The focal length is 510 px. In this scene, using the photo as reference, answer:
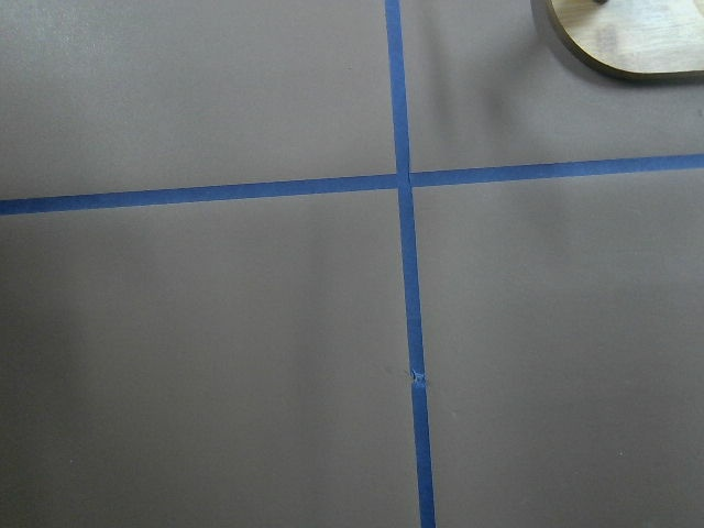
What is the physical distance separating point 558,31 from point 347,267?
0.702 feet

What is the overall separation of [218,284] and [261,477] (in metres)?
0.13

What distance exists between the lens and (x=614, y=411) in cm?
34.2

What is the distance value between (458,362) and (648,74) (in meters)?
0.23

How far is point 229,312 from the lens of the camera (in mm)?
340

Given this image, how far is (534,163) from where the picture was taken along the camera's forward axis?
0.34m

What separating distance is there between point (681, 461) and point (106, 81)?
0.46 meters

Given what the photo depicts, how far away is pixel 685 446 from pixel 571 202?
0.18 metres

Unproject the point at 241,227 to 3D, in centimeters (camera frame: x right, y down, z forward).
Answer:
(-7.4, -2.7, 34.1)

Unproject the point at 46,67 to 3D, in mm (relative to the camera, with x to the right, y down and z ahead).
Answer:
(-204, -133, 340)

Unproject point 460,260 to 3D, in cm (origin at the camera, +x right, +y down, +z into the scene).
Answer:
(7.2, -0.5, 34.2)

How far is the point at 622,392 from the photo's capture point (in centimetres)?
34.2

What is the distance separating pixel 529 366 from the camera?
34.2 cm

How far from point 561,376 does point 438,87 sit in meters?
0.21

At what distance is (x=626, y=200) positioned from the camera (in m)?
0.34

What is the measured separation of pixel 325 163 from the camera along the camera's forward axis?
342 mm

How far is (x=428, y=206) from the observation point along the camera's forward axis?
342 millimetres

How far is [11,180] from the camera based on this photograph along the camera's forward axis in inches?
13.35
